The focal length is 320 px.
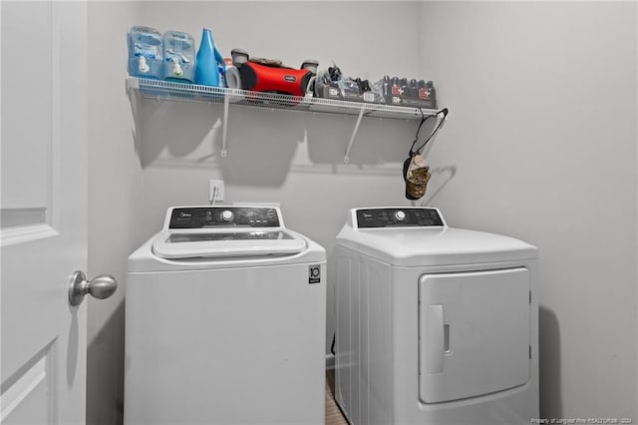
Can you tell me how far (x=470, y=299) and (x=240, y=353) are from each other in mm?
864

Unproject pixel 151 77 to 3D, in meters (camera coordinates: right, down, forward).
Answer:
(-0.80, -0.64, 1.54)

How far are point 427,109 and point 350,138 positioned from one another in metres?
0.52

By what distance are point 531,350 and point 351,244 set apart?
852 mm

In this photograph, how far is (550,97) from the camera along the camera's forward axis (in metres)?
1.42

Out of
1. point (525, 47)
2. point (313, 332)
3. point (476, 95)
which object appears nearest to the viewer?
point (313, 332)

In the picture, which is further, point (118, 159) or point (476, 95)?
point (476, 95)

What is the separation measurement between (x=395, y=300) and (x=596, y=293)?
2.63ft

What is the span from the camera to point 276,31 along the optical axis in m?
2.04

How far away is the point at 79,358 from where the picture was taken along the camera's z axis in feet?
2.11

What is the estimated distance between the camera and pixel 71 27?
1.91 feet

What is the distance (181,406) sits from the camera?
1.10 meters

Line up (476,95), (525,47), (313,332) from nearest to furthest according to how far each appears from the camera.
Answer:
(313,332)
(525,47)
(476,95)

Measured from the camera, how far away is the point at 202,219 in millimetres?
1636

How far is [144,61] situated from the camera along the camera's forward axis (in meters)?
1.50

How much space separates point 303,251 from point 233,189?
90 cm

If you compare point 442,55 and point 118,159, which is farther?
point 442,55

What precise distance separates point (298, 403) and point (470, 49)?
2019 millimetres

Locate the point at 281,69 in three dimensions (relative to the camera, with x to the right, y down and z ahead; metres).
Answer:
(-0.20, -0.75, 1.69)

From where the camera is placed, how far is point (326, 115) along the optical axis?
2127 mm

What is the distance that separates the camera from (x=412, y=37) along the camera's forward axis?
2332 mm

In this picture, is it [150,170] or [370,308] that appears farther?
[150,170]

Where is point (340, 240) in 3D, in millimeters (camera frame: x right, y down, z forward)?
(113, 149, 1702)
